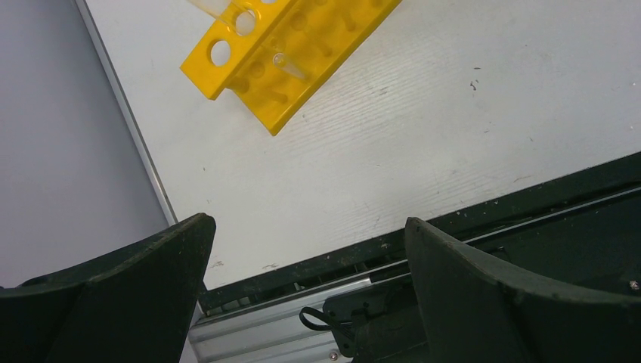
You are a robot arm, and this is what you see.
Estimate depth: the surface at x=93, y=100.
16.8 inches
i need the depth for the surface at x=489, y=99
12.0 inches
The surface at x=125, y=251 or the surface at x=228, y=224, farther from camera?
the surface at x=228, y=224
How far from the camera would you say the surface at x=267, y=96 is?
13.5 inches
